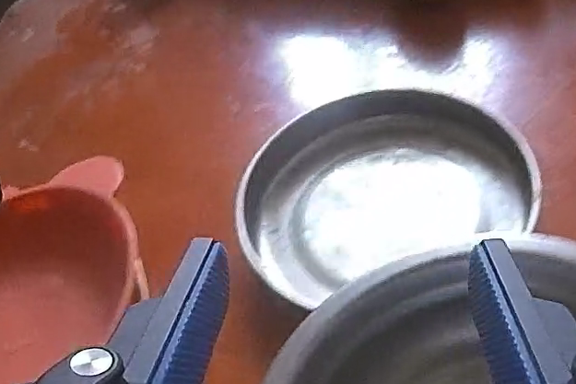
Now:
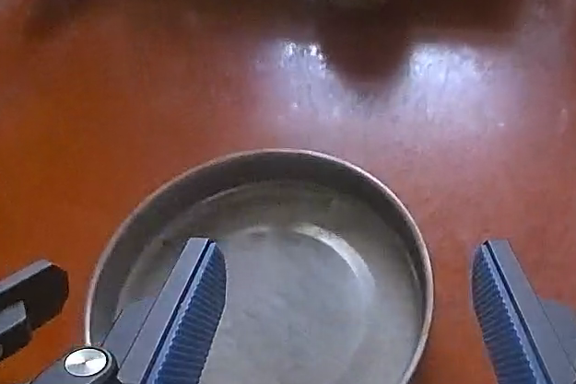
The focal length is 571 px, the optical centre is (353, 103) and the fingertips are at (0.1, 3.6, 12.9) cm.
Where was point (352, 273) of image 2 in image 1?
[459, 179]
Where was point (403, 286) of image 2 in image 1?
[506, 184]
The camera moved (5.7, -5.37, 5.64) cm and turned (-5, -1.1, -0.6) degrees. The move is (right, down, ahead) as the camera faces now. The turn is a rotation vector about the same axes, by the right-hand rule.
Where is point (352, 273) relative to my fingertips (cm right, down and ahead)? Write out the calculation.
Match in image 1: (459, 179)
Lens distortion: small
Without the rotation = (459, 179) rotated by (5, 1.1, 0.6) degrees = (469, 130)
Shift in y = 130 - 273 = -143 px
Pixels from centre = 130 - 103 = 27 px
Depth = (focal length · move down - pixels from centre · move ahead) / shift = (571 · (-5.37) - 27 · 5.64) / (-143) = (-3066.27 - 152.28) / (-143) = -3218.55 / (-143) = 22.5 cm
Right of the camera ≈ 0.0 cm
Down from the camera ≈ 6.9 cm
From the fingertips = (right, down, depth) - fingertips = (0.0, 6.9, 22.5) - (0.1, 3.6, 12.9) = (-0.1, 3.3, 9.6) cm
Between the fingers? no
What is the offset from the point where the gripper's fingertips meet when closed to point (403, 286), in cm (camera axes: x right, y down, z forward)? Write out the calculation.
Match in image 1: (506, 184)
Lens distortion: small
Without the rotation = (506, 184) rotated by (5, 1.1, 0.6) degrees = (516, 136)
Shift in y = 136 - 286 = -150 px
Pixels from centre = 136 - 103 = 33 px
Depth = (focal length · move down - pixels from centre · move ahead) / shift = (571 · (-5.37) - 33 · 5.64) / (-150) = (-3066.27 - 186.12) / (-150) = -3252.39 / (-150) = 21.7 cm
Right of the camera ≈ 2.0 cm
Down from the camera ≈ 7.3 cm
From the fingertips = (right, down, depth) - fingertips = (2.0, 7.3, 21.7) - (0.1, 3.6, 12.9) = (1.9, 3.7, 8.8) cm
Between the fingers? no
